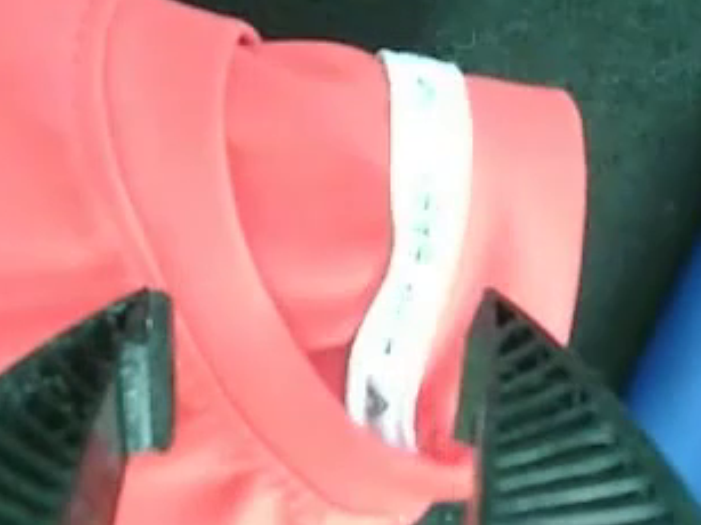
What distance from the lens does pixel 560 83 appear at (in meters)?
0.195

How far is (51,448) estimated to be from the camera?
0.335ft

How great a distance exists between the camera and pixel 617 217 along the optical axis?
0.667 ft

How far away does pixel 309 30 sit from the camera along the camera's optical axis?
0.185 m

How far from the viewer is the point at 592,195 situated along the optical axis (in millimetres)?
202

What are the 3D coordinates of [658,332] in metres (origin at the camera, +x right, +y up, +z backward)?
(0.057, -0.012, -0.207)

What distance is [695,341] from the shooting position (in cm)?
19.8

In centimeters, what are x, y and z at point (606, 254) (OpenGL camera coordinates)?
(4.8, 0.2, -20.6)

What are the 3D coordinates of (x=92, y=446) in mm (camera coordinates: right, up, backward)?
(-26, -19, -106)

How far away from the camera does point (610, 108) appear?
19.6 cm

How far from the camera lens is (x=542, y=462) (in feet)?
0.341

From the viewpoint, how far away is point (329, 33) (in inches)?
7.33
